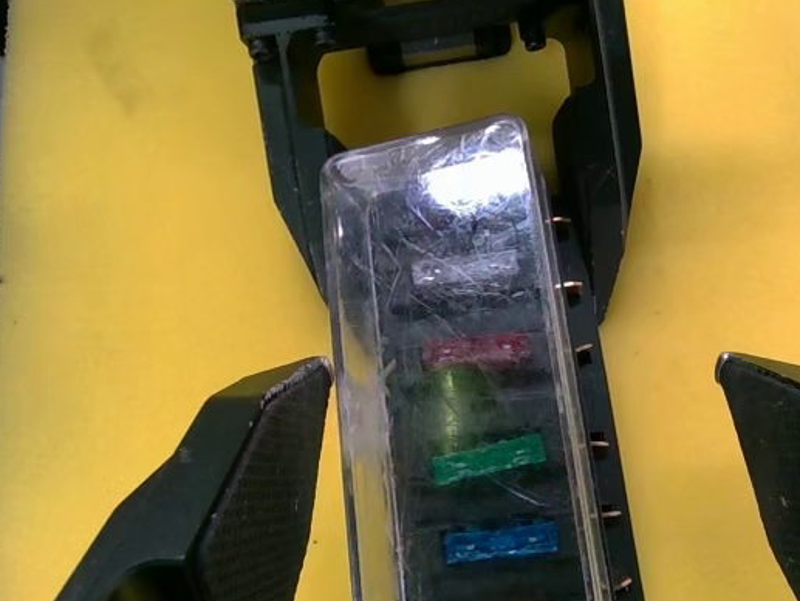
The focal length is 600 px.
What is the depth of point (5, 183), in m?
0.157
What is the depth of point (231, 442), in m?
0.069
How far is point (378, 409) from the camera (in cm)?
11.0
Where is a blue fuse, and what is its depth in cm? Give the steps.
Location: (531, 539)
Edge pixels: (444, 549), (558, 536)
Apparent span = √((558 - 444)² + (549 - 536)²) = 115 px
Actual span ≈ 2.0 cm
Depth = focal length × actual span / apparent span = 600 × 2.0 / 115 = 10.4 cm
